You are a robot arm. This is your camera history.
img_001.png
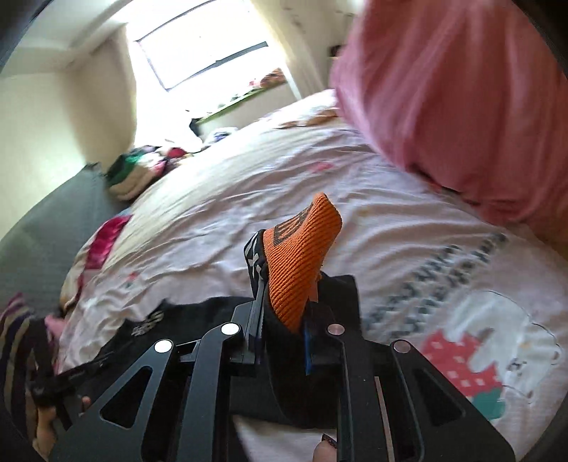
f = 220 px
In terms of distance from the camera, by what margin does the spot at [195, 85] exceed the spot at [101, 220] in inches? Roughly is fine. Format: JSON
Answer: {"value_in": 50}
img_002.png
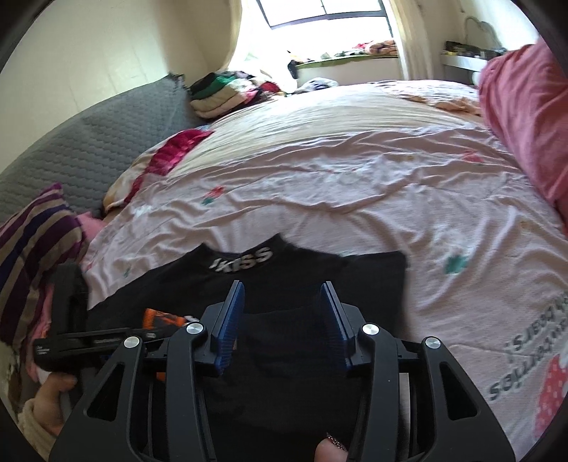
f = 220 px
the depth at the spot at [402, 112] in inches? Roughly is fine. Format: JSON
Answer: {"value_in": 23}
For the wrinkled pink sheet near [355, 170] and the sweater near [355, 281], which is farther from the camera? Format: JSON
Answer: {"value": "wrinkled pink sheet"}
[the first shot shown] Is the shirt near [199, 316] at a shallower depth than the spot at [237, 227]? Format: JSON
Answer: {"value": true}
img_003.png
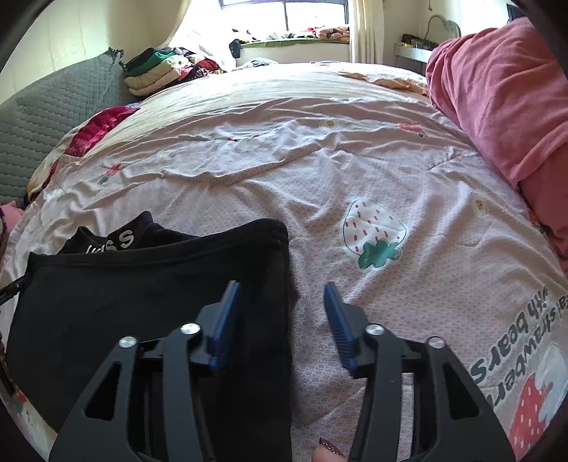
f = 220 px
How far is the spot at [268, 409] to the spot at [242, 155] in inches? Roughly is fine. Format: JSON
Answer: {"value_in": 11}
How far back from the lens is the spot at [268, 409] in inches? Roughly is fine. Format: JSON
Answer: {"value_in": 3}
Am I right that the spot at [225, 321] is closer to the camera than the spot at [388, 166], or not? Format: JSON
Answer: {"value": true}
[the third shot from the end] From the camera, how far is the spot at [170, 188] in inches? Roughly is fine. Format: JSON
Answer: {"value_in": 43}
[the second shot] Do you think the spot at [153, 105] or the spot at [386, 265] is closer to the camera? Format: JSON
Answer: {"value": "spot at [386, 265]"}
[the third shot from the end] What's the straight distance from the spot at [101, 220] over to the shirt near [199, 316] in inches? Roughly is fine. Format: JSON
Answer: {"value_in": 63}
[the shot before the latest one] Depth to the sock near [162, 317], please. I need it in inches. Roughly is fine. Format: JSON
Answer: {"value_in": 8}
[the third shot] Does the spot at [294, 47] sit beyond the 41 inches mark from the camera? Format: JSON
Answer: {"value": true}
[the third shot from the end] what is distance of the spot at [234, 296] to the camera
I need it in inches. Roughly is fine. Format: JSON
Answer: {"value_in": 12}
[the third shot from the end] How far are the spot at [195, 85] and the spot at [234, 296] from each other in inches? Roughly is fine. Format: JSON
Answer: {"value_in": 135}
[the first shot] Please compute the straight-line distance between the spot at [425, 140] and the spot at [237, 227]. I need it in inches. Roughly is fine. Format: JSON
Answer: {"value_in": 14}
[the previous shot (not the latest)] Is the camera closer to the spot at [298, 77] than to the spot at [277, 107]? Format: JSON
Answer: {"value": false}
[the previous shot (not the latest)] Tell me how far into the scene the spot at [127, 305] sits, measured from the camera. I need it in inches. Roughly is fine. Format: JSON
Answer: {"value_in": 12}
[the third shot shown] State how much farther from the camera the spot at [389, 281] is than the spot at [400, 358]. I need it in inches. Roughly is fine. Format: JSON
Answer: {"value_in": 3}
